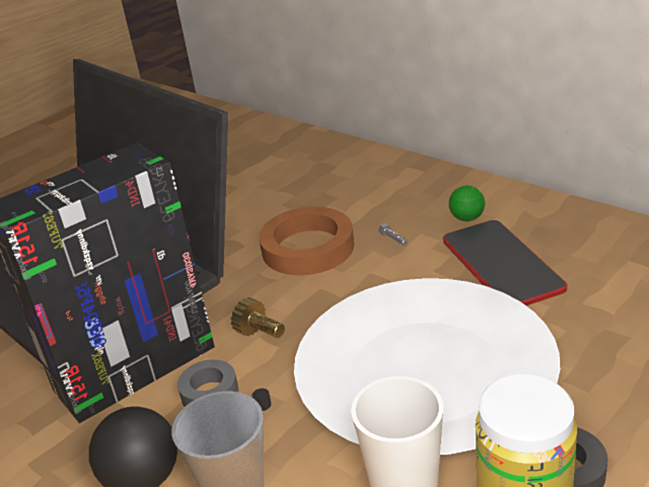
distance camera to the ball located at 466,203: 978mm
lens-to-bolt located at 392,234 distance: 984mm
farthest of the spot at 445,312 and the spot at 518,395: The spot at 445,312
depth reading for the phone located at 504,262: 914mm
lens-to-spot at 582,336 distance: 812mm
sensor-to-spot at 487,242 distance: 949mm
